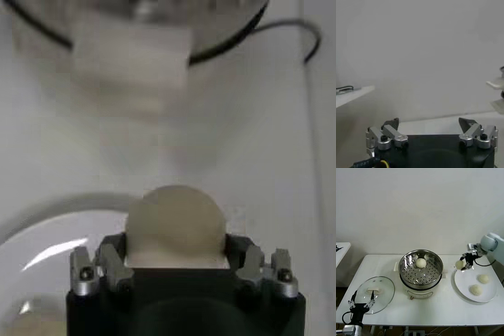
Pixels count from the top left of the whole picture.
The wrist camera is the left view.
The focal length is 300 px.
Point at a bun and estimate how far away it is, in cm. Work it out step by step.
Position in the image: (174, 222)
Endpoints: (126, 226), (225, 226)
Apparent size = 225 - 126 = 99 px
Real size ≈ 7.4 cm
Depth = focal length · real size / apparent size = 300 · 7.4 / 99 = 22.4 cm
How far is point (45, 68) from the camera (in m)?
0.414
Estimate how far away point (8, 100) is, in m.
0.393
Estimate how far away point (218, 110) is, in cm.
46.5
